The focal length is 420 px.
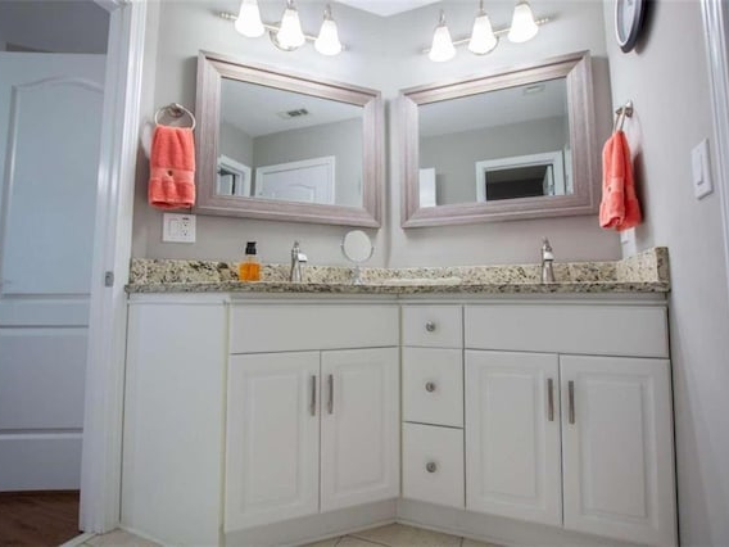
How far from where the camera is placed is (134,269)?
1.54 meters

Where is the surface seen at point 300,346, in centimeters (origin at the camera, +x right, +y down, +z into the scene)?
(-20, 23, 130)

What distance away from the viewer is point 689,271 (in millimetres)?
1020

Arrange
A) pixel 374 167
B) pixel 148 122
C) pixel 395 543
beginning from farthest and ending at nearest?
pixel 374 167, pixel 148 122, pixel 395 543

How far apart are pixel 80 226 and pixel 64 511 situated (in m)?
1.14

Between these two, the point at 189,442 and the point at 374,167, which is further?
the point at 374,167

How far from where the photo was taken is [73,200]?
1.84 metres

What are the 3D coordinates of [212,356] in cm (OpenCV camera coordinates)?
(-44, 24, 122)

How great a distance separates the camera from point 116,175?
1524 millimetres

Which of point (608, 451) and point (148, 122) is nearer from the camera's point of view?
point (608, 451)

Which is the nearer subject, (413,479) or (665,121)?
(665,121)

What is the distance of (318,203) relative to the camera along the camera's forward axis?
1.92 m

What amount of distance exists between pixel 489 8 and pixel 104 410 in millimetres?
2306

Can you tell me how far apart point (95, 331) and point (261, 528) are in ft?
2.85

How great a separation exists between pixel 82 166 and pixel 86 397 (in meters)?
1.03

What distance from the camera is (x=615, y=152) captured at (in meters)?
1.40

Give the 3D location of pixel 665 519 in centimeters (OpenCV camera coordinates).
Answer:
(80, 65, 109)

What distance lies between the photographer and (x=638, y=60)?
1364 millimetres

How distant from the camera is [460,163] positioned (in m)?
1.92

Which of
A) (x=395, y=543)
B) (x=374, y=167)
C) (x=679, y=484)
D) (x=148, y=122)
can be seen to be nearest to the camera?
(x=679, y=484)

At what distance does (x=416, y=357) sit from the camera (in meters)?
1.41

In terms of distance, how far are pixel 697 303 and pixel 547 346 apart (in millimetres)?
390

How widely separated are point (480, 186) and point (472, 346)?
835mm
